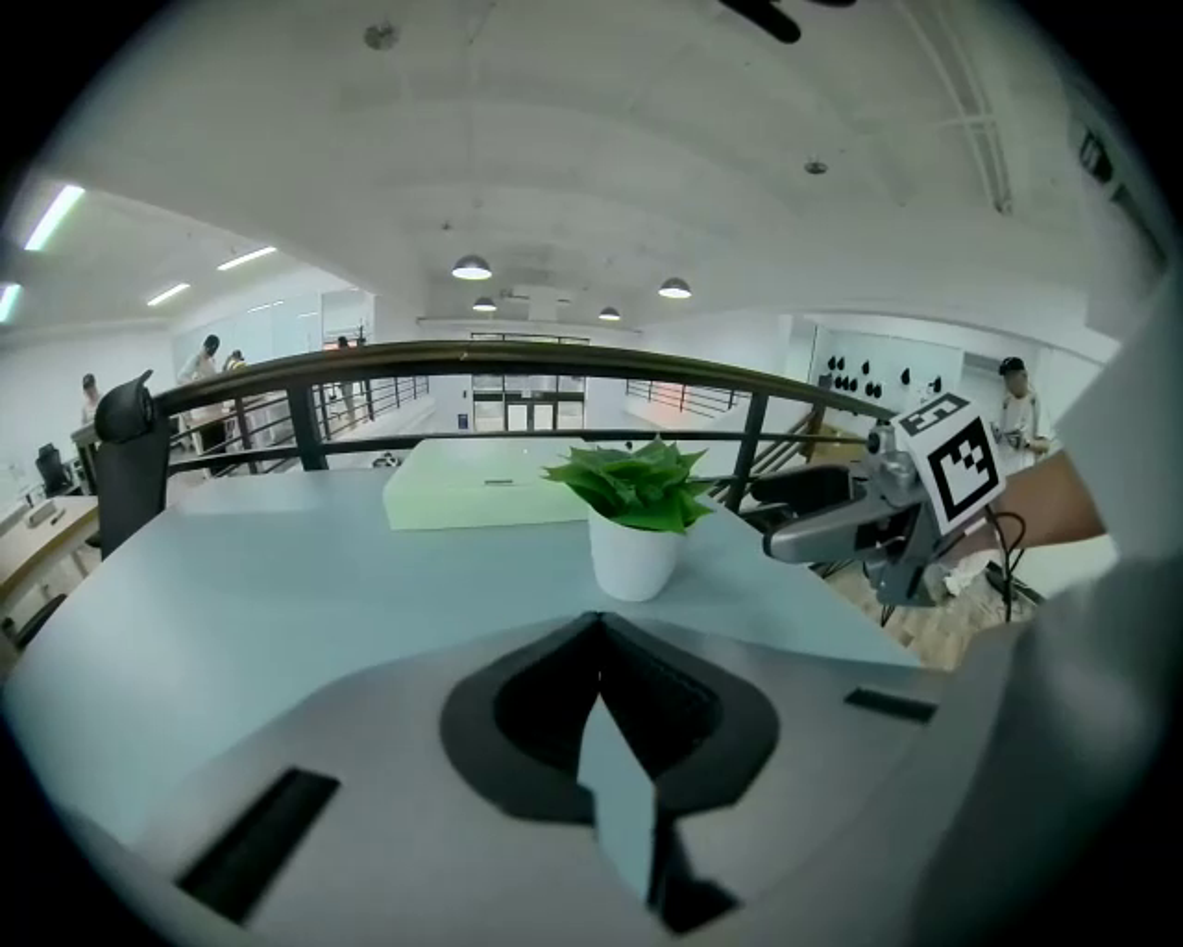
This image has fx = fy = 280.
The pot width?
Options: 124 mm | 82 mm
82 mm
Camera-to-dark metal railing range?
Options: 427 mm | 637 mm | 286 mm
637 mm
